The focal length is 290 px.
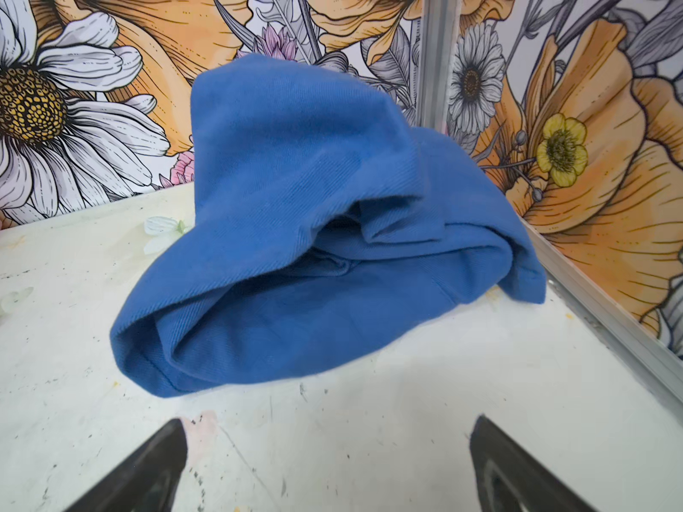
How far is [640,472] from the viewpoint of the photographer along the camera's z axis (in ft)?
0.497

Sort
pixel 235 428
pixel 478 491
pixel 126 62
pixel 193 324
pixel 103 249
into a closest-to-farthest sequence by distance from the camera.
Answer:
1. pixel 478 491
2. pixel 193 324
3. pixel 235 428
4. pixel 103 249
5. pixel 126 62

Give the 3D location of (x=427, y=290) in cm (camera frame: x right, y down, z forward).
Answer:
(6.0, 2.4, 20.4)

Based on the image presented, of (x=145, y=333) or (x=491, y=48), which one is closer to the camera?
(x=145, y=333)

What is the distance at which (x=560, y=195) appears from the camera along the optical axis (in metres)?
0.310

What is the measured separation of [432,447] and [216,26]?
487 mm

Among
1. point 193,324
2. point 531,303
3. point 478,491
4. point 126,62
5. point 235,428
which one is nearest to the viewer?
point 478,491

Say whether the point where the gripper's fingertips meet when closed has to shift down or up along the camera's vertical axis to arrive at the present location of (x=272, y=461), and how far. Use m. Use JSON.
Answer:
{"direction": "down", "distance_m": 0.064}

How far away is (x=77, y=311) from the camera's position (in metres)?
0.277

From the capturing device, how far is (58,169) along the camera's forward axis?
1.392 ft

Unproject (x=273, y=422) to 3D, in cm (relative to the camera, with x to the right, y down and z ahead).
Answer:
(-4.6, 10.5, 18.6)

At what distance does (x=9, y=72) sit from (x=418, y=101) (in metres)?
0.562

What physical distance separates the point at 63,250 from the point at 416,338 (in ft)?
1.465

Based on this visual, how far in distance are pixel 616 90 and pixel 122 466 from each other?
1.197 ft

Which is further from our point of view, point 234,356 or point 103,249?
point 103,249

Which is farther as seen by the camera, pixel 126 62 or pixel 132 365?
pixel 126 62

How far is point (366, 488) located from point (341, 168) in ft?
0.538

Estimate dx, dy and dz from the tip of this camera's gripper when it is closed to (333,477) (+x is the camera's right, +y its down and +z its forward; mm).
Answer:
(1, 66, 70)

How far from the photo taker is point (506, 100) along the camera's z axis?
14.00 inches

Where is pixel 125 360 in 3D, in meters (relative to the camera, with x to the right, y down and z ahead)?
(-0.126, 0.057, 0.158)

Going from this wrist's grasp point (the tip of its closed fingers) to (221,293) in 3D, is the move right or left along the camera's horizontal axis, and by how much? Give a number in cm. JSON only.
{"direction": "left", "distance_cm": 6.0}

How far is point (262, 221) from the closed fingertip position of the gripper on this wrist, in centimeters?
9.6

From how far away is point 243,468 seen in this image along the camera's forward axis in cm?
16.8

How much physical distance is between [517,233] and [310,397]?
17.2cm

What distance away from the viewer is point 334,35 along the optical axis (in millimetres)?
415

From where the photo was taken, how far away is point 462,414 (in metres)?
0.178

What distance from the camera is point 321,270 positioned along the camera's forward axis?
0.210 meters
